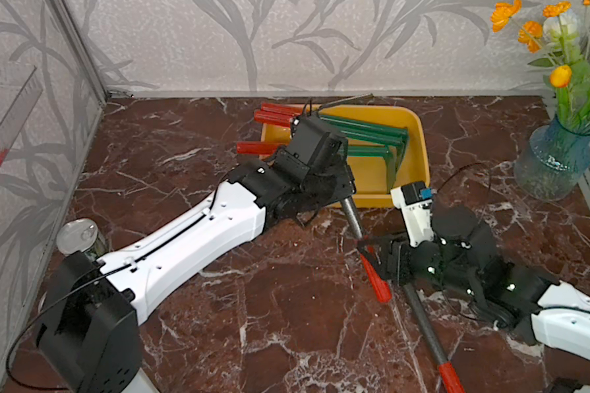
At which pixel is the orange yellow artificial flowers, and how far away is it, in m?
(580, 79), 0.891 m
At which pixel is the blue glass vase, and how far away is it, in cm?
(561, 146), 93.2 cm
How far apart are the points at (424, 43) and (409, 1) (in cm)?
12.6
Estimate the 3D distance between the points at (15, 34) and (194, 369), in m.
0.71
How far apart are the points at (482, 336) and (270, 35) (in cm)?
77.0
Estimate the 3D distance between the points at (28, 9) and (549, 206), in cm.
114.8
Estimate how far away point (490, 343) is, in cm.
85.0
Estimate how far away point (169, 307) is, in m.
0.89
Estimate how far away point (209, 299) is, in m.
0.90
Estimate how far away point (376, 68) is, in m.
1.22
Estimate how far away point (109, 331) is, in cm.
41.6
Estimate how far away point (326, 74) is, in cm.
123.7
